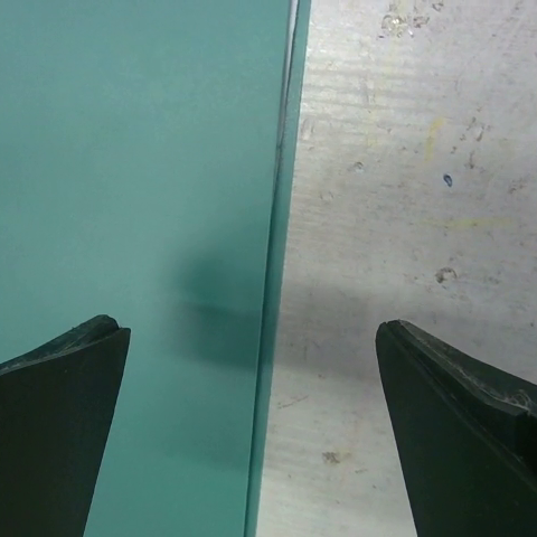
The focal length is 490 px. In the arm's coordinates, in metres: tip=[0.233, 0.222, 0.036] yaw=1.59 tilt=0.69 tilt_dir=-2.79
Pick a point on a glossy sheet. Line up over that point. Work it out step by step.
Glossy sheet: at (34, 137)
Spot straight below the gripper: (271, 300)
Gap right in the image ≈ -0.095 m
Gap up in the image ≈ 0.058 m
Image right, in the arm's axes = (cos(yaw), sin(yaw)) = (cos(1.59), sin(1.59)) = (-0.019, 1.000)
Image up, in the arm's axes = (-sin(yaw), cos(yaw)) = (-1.000, -0.019)
Move = gap right × image right + gap up × image up = -0.095 × (-0.019, 1.000) + 0.058 × (-1.000, -0.019) = (-0.056, -0.096) m
Target = tip + move = (0.233, 0.222) + (-0.056, -0.096) = (0.177, 0.126) m
Length of the move = √((-0.056)² + (-0.096)²) = 0.111 m
Lined up before moving (within 0.02 m)? 0.111 ≥ 0.02, so no
